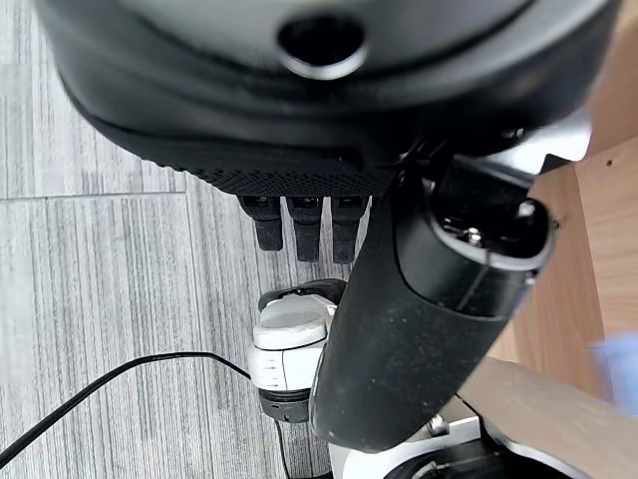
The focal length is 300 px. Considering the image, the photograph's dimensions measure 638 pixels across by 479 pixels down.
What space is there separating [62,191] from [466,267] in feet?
2.451

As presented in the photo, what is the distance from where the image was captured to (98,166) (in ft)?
1.909

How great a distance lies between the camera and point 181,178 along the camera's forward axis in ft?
1.999

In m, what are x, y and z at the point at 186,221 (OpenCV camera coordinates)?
(-0.293, -0.059, 0.607)

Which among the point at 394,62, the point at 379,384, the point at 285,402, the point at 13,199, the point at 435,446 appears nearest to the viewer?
the point at 394,62

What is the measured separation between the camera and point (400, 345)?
7.9cm

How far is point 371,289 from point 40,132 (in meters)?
0.783

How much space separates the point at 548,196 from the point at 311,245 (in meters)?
0.593

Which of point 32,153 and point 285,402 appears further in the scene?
point 32,153

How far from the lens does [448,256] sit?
0.060 m

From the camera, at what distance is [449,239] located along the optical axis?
60mm

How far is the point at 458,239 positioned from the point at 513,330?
59.4 centimetres

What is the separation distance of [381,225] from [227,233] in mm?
592

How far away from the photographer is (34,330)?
54.1cm

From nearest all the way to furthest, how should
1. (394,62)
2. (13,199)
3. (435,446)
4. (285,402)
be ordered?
(394,62) → (435,446) → (285,402) → (13,199)

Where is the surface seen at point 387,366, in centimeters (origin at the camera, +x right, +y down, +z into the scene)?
(1.5, 3.3, 8.5)

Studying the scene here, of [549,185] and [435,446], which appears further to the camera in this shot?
[549,185]

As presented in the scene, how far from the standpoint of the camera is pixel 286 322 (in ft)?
0.967

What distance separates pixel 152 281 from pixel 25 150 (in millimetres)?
338

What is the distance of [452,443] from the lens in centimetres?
12.2

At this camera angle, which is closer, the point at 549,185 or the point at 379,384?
the point at 379,384

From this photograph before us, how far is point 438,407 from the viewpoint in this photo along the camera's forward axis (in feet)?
0.297

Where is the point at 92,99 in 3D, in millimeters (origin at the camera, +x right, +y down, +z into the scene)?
(-42, -26, 53)
